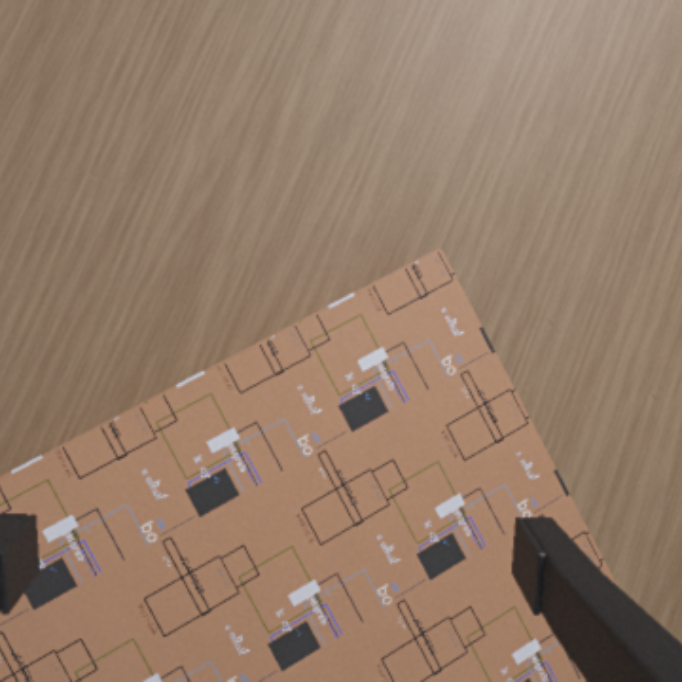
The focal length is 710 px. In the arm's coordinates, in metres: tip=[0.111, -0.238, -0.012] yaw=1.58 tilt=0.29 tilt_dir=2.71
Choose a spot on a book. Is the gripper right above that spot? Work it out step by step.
Book: pixel (269, 518)
Where the gripper would land: (258, 493)
Offset right in the image ≈ 0.004 m
Offset up in the image ≈ -0.008 m
Image right, in the arm's axes = (cos(yaw), sin(yaw)) = (cos(1.58), sin(1.58)) = (-0.009, 1.000)
Image up, in the arm's axes = (-sin(yaw), cos(yaw)) = (-1.000, -0.009)
Move = offset right * image right + offset up * image up = 0.004 * (-0.009, 1.000) + (-0.008) * (-1.000, -0.009) = (0.008, 0.004) m
New position = tip + move = (0.111, -0.238) + (0.008, 0.004) = (0.119, -0.234) m
Length of the move = sqrt(0.008^2 + 0.004^2) = 0.009 m
Lined up (within 0.02 m)? 0.009 < 0.02, so yes
